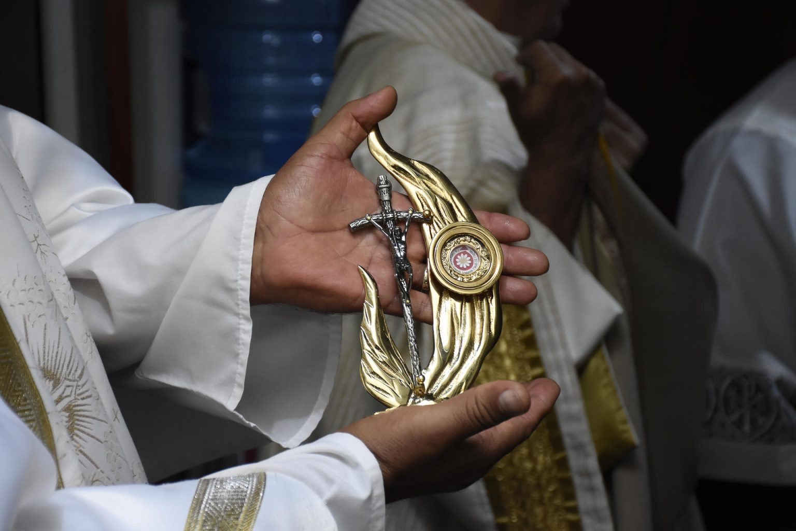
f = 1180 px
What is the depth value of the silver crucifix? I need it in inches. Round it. 31
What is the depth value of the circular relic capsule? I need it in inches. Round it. 31
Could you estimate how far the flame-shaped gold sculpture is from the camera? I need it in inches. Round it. 31
